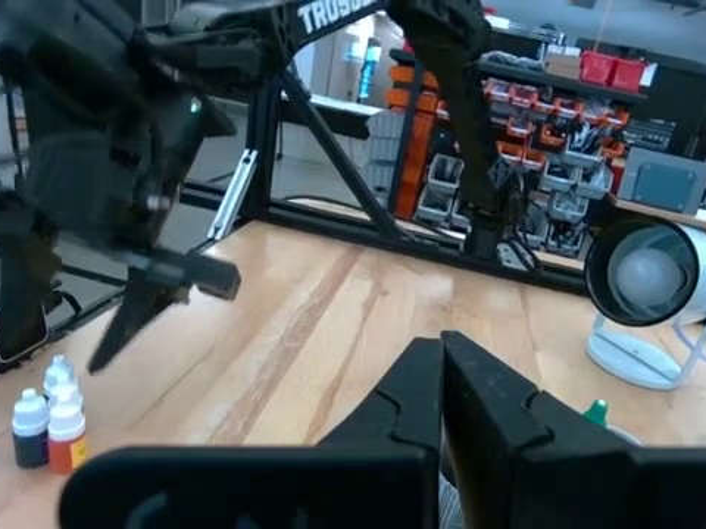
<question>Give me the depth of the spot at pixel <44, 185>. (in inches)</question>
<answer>11.5 in</answer>
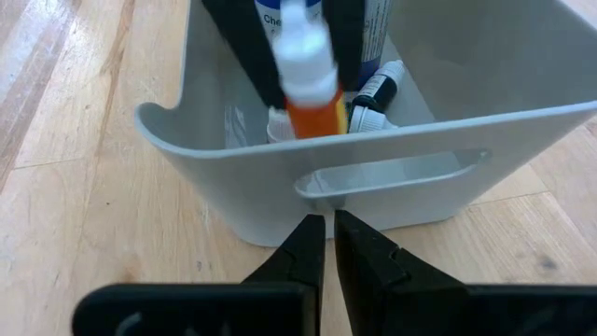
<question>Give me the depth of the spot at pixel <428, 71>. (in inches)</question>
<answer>7.0 in</answer>
